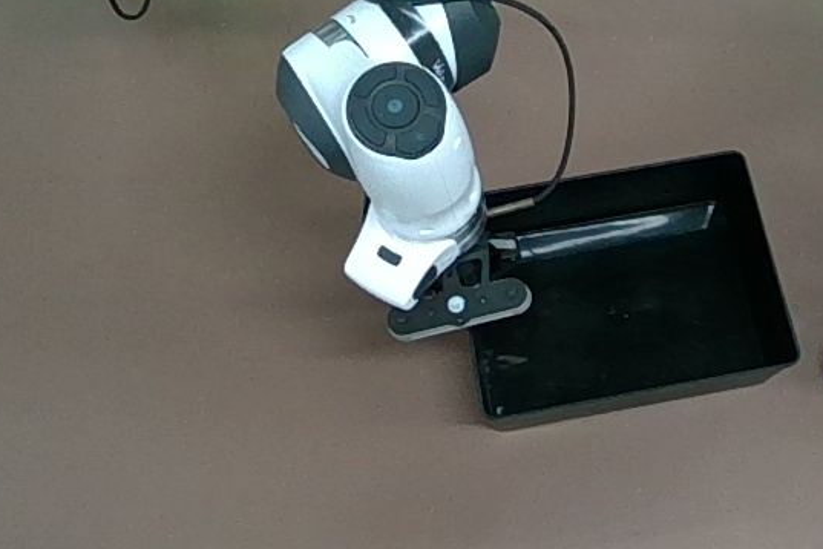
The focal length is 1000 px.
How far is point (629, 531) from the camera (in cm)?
103.6
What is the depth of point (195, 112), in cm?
119.2
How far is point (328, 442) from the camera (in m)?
1.06
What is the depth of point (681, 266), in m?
1.13
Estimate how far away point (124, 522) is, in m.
1.04
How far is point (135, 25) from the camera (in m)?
1.23
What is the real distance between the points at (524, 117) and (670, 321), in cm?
30.4
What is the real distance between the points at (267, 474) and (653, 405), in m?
0.42
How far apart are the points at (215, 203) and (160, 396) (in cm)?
23.4
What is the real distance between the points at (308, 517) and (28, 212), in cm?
48.9
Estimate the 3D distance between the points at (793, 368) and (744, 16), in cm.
45.3
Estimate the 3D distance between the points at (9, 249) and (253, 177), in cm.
28.6
